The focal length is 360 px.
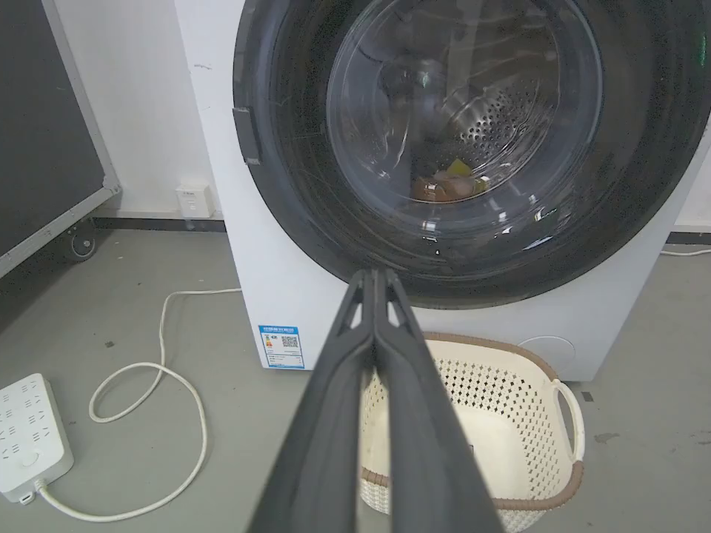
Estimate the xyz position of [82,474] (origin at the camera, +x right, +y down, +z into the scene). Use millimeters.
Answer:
(-433, 330, 589)

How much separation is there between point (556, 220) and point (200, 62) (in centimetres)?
45.2

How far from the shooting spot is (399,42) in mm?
387

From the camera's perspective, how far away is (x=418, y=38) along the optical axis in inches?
15.05

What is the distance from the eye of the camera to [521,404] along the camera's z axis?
22.42 inches

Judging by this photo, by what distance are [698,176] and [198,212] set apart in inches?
57.76

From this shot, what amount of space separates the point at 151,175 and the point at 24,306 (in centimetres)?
47.7

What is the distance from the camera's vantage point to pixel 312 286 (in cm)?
57.0

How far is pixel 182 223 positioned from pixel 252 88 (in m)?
0.952

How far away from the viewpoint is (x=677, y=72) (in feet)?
1.027

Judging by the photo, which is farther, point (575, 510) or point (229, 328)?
point (229, 328)

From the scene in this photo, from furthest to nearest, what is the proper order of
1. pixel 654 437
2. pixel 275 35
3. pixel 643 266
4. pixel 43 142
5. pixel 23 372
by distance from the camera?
pixel 43 142 → pixel 23 372 → pixel 654 437 → pixel 643 266 → pixel 275 35

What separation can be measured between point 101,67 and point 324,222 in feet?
3.066

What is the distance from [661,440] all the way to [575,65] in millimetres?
617

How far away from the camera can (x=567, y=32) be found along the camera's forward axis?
347 millimetres

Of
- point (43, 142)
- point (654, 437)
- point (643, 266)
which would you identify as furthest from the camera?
point (43, 142)

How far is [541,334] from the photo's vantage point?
57.6 centimetres

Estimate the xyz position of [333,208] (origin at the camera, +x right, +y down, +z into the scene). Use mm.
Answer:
(-28, -74, 464)

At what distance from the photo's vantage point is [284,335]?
2.104 ft

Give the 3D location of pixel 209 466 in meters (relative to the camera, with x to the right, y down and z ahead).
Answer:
(-0.230, 0.317, 0.589)

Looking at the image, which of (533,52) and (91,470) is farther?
(91,470)

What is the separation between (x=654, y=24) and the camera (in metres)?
0.300

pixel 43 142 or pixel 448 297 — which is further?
pixel 43 142
